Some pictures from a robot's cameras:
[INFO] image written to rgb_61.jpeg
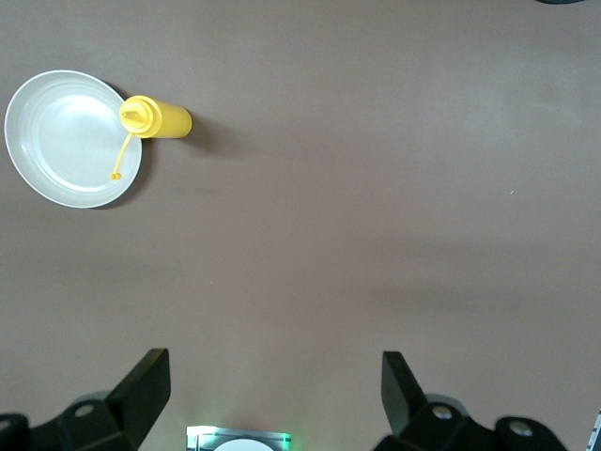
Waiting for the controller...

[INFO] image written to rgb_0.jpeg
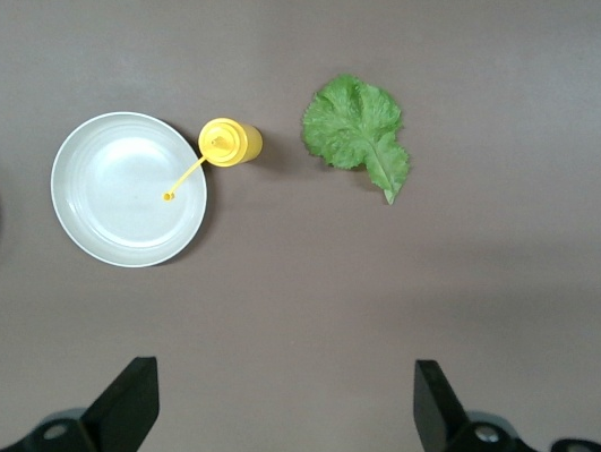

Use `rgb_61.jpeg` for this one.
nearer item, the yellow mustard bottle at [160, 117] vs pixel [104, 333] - The yellow mustard bottle at [160, 117].
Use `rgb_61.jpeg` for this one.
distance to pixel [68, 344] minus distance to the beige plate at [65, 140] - 8.6 cm.
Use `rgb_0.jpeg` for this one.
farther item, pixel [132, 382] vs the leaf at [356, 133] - The leaf at [356, 133].
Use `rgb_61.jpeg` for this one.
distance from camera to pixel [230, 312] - 62.5 cm.
